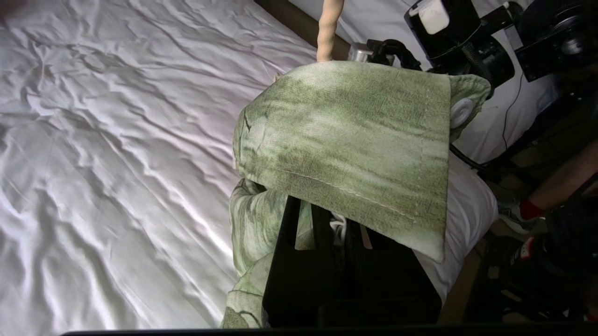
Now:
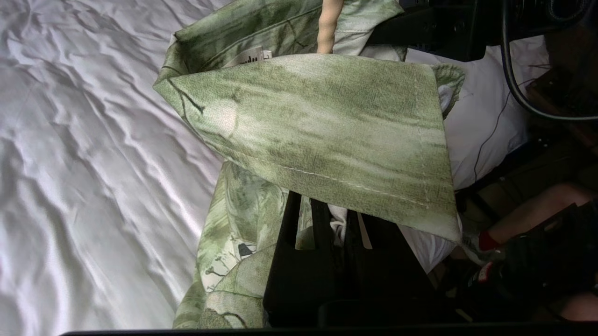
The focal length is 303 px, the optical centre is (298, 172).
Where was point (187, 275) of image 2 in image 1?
[221, 294]
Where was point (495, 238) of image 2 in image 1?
[538, 205]
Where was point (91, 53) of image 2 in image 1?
[102, 93]
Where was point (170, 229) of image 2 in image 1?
[199, 251]
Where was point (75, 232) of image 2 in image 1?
[112, 267]
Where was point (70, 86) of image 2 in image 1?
[88, 129]
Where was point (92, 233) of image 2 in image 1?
[127, 266]
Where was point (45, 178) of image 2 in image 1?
[78, 220]
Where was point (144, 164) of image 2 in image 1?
[165, 191]
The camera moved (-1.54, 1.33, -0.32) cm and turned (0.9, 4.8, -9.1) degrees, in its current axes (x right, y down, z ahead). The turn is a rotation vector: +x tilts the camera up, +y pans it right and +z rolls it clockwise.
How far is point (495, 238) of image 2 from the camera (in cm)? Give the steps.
In image 1: (538, 205)
Lens distortion: small
With the camera's turn undone = (538, 205) rotated by (-0.9, -4.8, 9.1) degrees = (492, 241)
Disparity in x = 492 - 495 = -3 px, too small to triangulate
Estimated depth ~ 134.6 cm
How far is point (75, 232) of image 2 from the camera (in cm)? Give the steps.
In image 1: (112, 267)
Lens distortion: small
With the camera's turn undone = (112, 267) rotated by (-0.9, -4.8, 9.1) degrees = (60, 243)
Disparity in x = 60 - 75 = -15 px
Pixels from centre = 60 - 298 = -238 px
Depth = (focal length * move right - pixels from centre * move ahead) / disparity = (303 * (-1.54) - (-238) * (-0.32)) / (-15) = (-466.62 - 76.16) / (-15) = -542.78 / (-15) = 36.2 cm
